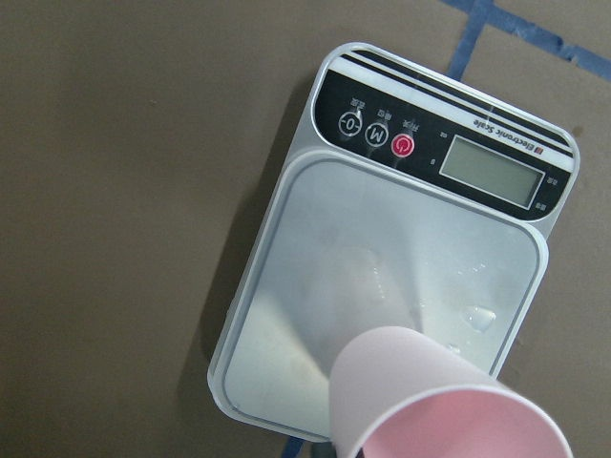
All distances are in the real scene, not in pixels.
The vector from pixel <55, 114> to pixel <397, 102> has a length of 7 inches.
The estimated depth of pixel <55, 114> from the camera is 9 inches.
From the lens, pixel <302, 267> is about 9 inches away.
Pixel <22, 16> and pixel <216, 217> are 5 inches apart.
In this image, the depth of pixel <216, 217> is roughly 10 inches.
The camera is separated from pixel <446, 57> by 9 inches.
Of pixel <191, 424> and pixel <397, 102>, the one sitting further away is pixel <191, 424>.
